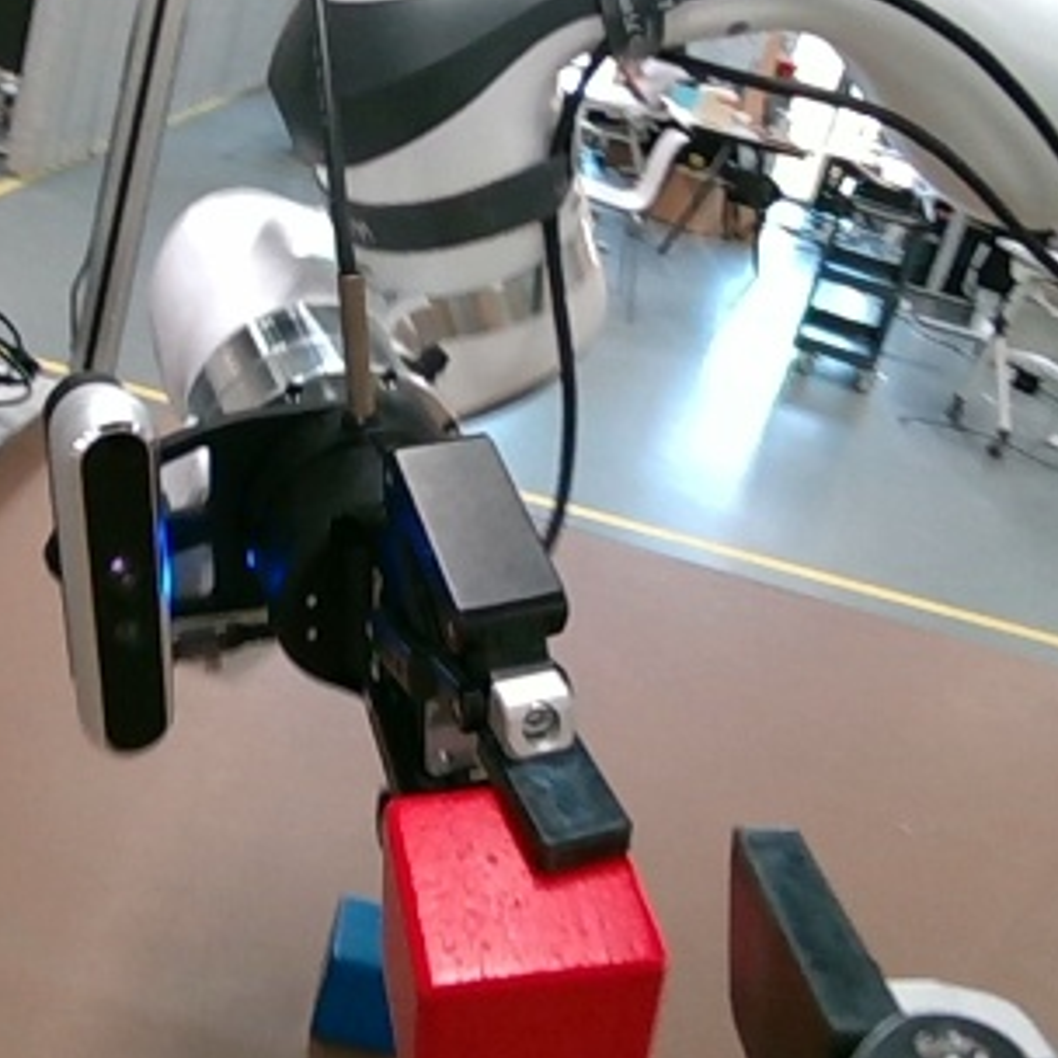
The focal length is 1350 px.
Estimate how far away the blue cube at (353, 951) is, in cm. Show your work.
Physical size ≈ 7.3 cm
Edges: (353, 896), (353, 1049)
Size in the image = 1049 - 896 = 153 px
Depth = focal length · physical size / size in the image = 1350 · 7.3 / 153 = 64.4 cm
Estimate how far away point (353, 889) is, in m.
0.805
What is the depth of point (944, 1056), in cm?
10.3
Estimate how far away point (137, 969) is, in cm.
69.9
